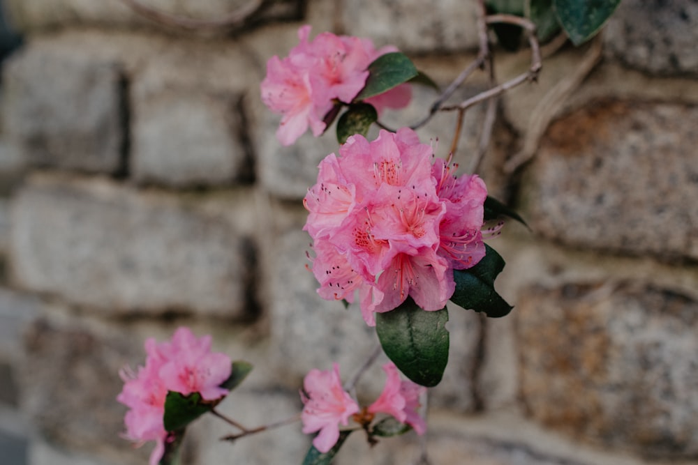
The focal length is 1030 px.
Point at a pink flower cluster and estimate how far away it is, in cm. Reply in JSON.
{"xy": [393, 224], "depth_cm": 46.4}
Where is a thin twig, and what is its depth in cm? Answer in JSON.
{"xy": [553, 107], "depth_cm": 64.0}
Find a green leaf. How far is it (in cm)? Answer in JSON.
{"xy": [415, 341], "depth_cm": 47.6}
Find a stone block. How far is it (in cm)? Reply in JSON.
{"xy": [130, 249], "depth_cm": 78.5}
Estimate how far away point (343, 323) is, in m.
0.70
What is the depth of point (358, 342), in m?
0.70
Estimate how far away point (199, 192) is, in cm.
76.8
